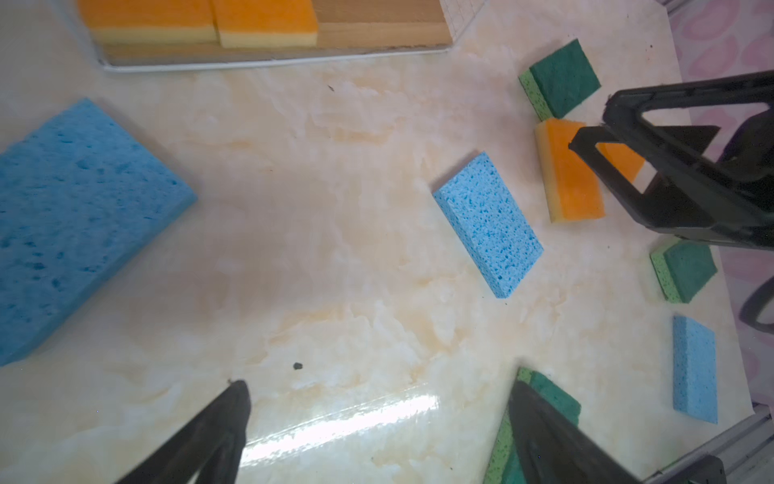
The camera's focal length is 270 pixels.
Query: End effector frame, image vertical: up or down toward the green sponge at <560, 81>?
Result: Up, toward the green sponge at <560, 81>.
Query: Operator question: is the green sponge at <560, 81> on the right of the gripper? True or false?
Result: true
Query: Determine the axial distance between the fingertips and the green sponge at <560, 81>.
Result: I'd say 31.8 centimeters.
